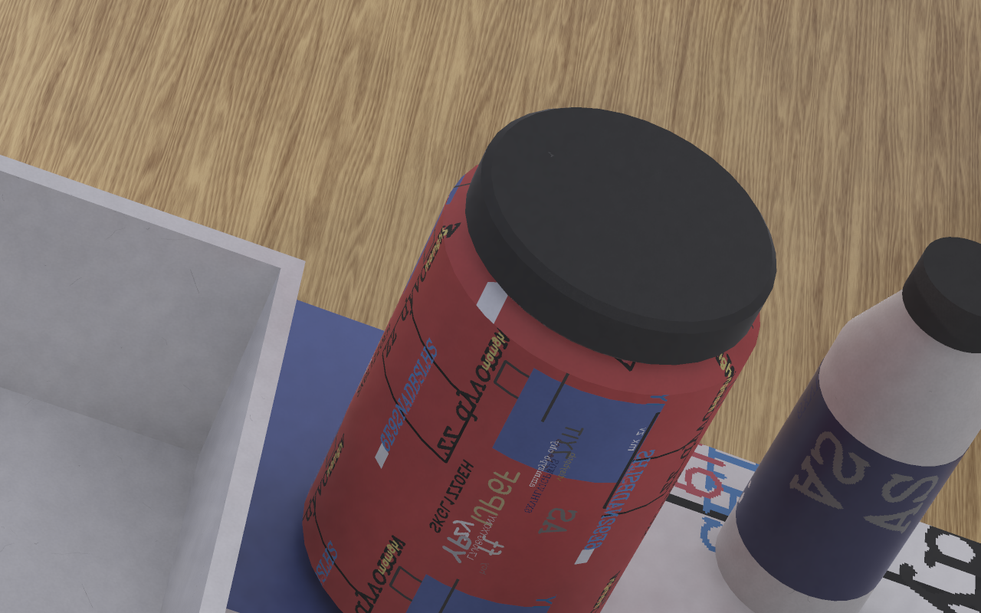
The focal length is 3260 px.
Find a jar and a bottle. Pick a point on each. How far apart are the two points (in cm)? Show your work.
Jar: at (542, 373), depth: about 77.8 cm
Bottle: at (864, 446), depth: about 86.8 cm
Difference in the image plane: about 9.0 cm
Depth difference = 86.8 - 77.8 = 9.0 cm
Straight-line distance = sqrt(difference in the image plane^2 + depth difference^2) = sqrt(9.0^2 + 9.0^2) = 12.7 cm
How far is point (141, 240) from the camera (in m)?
0.829
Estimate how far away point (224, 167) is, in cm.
200.7
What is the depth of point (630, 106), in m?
2.200
